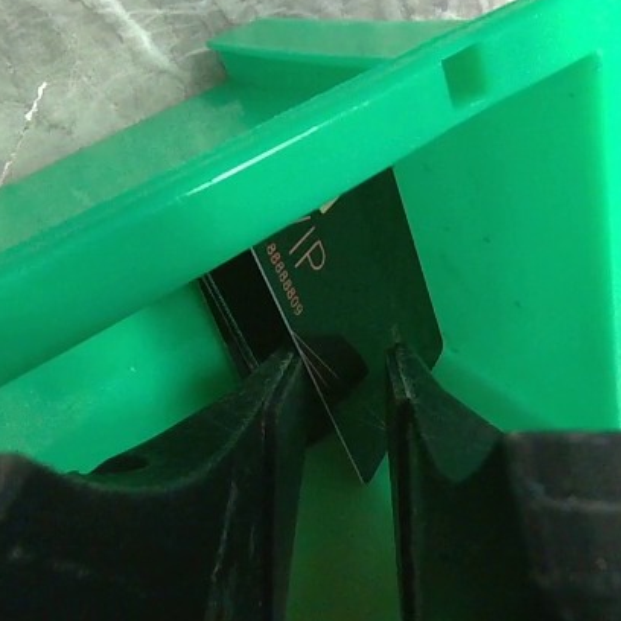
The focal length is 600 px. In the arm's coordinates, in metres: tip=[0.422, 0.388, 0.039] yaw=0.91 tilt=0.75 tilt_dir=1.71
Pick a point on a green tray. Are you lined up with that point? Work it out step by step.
Green tray: pixel (43, 326)
Spot straight below the gripper: (333, 326)
Offset right in the image ≈ -0.069 m
Offset up in the image ≈ 0.044 m
Image right, in the arm's axes = (cos(yaw), sin(yaw)) = (cos(0.91), sin(0.91)) = (0.614, 0.790)
Image up, in the arm's axes = (-sin(yaw), cos(yaw)) = (-0.790, 0.614)
Move = offset right * image right + offset up * image up = -0.069 * (0.614, 0.790) + 0.044 * (-0.790, 0.614) = (-0.077, -0.027) m
New position = tip + move = (0.422, 0.388) + (-0.077, -0.027) = (0.345, 0.361) m
Length of the move = sqrt((-0.077)^2 + (-0.027)^2) = 0.082 m
Lined up (within 0.02 m)? 0.082 >= 0.02, so no
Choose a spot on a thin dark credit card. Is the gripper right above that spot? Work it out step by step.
Thin dark credit card: pixel (337, 285)
Spot straight below the gripper: (333, 326)
Offset right in the image ≈ 0.001 m
Offset up in the image ≈ 0.011 m
Image right, in the arm's axes = (cos(yaw), sin(yaw)) = (cos(0.91), sin(0.91)) = (0.614, 0.790)
Image up, in the arm's axes = (-sin(yaw), cos(yaw)) = (-0.790, 0.614)
Move = offset right * image right + offset up * image up = 0.001 * (0.614, 0.790) + 0.011 * (-0.790, 0.614) = (-0.008, 0.008) m
New position = tip + move = (0.422, 0.388) + (-0.008, 0.008) = (0.414, 0.396) m
Length of the move = sqrt((-0.008)^2 + 0.008^2) = 0.011 m
Lined up (within 0.02 m)? 0.011 < 0.02, so yes
